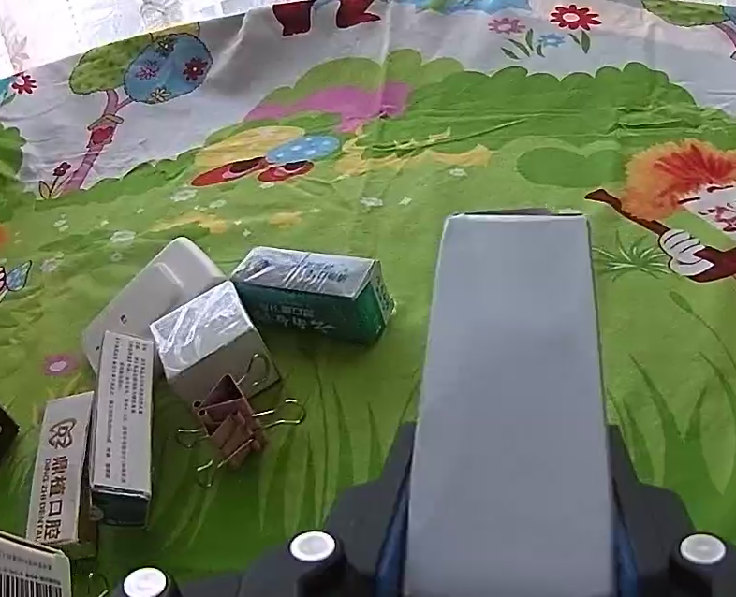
(1) Quick one: pixel (216, 454) nearer the lens than pixel (266, 109)?
(1) No
(2) Yes
Solution: 2
(2) Give the depth of pixel (609, 387) relative to the camera.
(1) 57.7 centimetres
(2) 35.4 centimetres
(3) 13.3 centimetres
(4) 21.7 centimetres
Solution: 4
(3) Is it the case that pixel (528, 579) is closer to the camera than pixel (328, 206)?
(1) Yes
(2) No
Solution: 1
(4) Please compare pixel (220, 155) and pixel (232, 43) and say which is nearer to the camera.
(1) pixel (220, 155)
(2) pixel (232, 43)
Solution: 1
(5) Taking depth into account, what's the distance between pixel (609, 387) and pixel (528, 579)?
(1) 24.7 centimetres
(2) 10.1 centimetres
(3) 6.5 centimetres
(4) 15.8 centimetres
Solution: 4
